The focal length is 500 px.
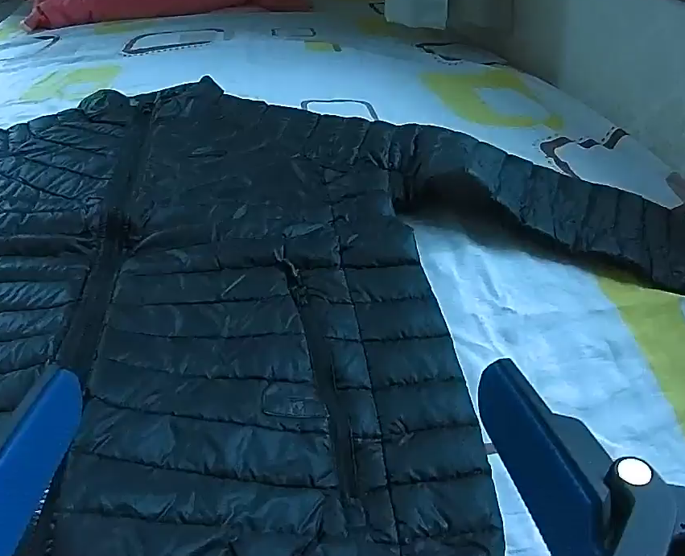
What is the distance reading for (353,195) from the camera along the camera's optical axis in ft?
1.59

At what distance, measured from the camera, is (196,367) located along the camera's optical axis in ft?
0.98

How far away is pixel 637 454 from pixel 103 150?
0.61 m

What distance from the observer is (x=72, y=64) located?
861 mm

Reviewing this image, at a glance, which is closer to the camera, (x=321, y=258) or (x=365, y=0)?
(x=321, y=258)

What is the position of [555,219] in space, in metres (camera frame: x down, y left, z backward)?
(-0.057, -0.226, -0.484)

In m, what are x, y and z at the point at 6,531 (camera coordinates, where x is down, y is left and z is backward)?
(0.048, 0.057, -0.065)

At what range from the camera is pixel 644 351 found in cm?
36.5

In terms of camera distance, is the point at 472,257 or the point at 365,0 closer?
the point at 472,257

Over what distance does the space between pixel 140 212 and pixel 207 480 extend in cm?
28.4

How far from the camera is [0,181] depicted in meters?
0.44

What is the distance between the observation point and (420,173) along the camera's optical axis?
1.586 ft

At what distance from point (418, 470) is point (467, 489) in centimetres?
3.2

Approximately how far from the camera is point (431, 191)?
1.567 feet

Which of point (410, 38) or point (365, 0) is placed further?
point (365, 0)

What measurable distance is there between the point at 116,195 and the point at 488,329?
37.0 cm

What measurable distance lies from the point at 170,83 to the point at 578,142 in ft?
2.20

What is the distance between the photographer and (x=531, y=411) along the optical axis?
3.73 inches

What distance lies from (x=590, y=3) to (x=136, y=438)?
95.9 centimetres

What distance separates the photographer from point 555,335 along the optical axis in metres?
0.38

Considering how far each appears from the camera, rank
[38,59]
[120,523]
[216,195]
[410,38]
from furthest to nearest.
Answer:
[410,38] > [38,59] > [216,195] > [120,523]

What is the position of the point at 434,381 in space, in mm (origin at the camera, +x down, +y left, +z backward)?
(71, -63, -328)

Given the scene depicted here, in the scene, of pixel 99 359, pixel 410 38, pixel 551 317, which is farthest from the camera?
pixel 410 38
